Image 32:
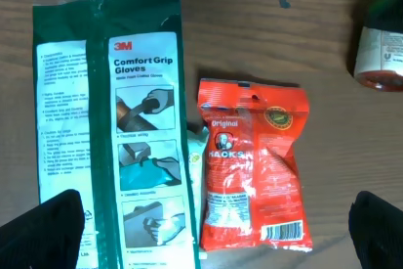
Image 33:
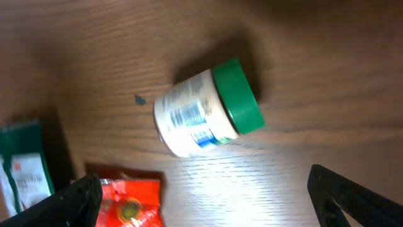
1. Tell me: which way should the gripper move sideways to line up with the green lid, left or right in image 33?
right
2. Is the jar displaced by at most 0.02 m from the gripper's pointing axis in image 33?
Yes
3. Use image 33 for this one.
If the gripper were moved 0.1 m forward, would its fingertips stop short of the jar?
No
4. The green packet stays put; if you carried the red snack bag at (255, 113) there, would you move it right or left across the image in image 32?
left
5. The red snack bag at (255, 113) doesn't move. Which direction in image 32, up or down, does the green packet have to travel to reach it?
down
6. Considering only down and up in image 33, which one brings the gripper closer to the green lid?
up
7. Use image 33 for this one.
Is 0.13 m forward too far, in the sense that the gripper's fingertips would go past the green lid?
Yes
